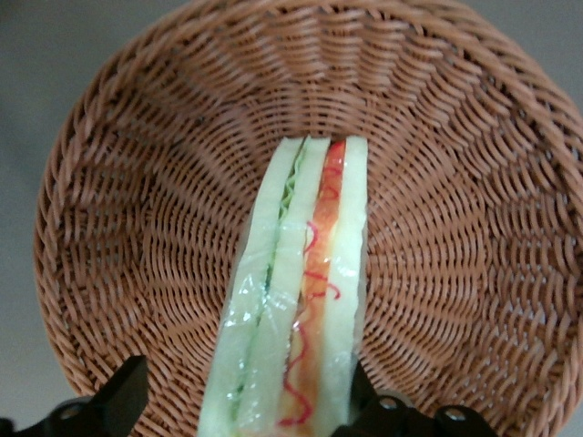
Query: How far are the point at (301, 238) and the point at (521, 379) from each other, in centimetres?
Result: 14.7 cm
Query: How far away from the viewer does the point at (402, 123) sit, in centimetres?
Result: 19.8 cm
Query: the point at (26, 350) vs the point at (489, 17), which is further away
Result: the point at (26, 350)
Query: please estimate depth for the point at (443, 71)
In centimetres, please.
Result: 17.1 cm
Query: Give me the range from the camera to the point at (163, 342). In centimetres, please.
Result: 22.6 cm
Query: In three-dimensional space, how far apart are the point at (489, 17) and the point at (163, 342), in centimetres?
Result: 27.4 cm
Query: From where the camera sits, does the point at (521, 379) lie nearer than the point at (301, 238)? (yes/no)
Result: no
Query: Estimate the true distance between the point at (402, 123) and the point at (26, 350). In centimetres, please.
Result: 29.4 cm
